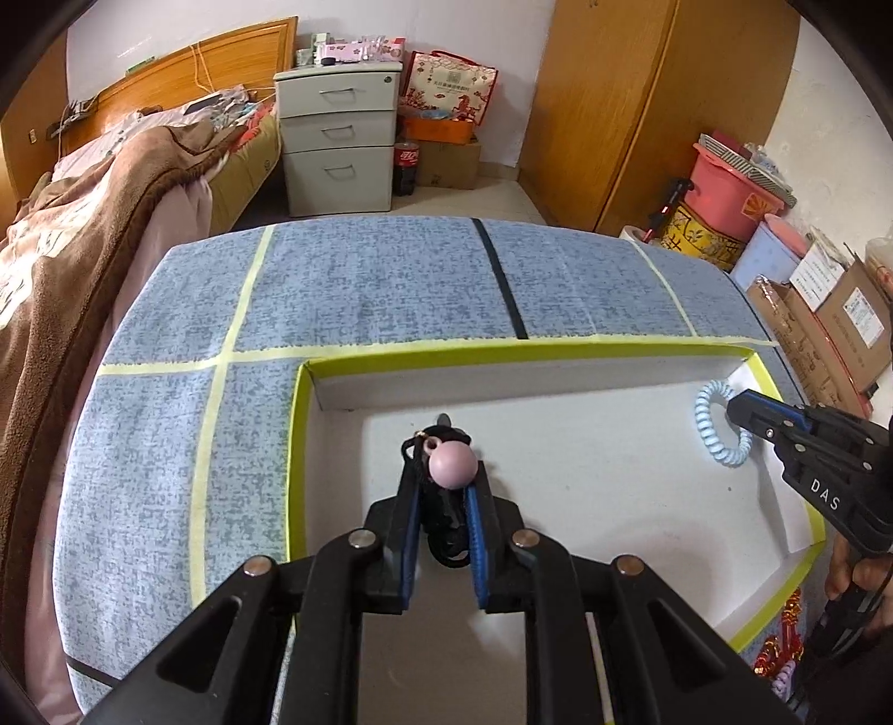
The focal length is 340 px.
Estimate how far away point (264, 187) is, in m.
1.020
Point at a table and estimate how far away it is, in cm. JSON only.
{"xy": [391, 290], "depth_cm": 18.7}
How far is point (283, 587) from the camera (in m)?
0.062
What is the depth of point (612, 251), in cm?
24.7
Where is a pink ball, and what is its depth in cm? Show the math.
Position in the image: (450, 463)
Edge pixels: (428, 465), (478, 465)
Size in the image = 478 - 428 = 50 px
True size ≈ 1.6 cm
Distance from the camera = focal length * true size / size in the image = 340 * 1.6 / 50 = 10.9 cm
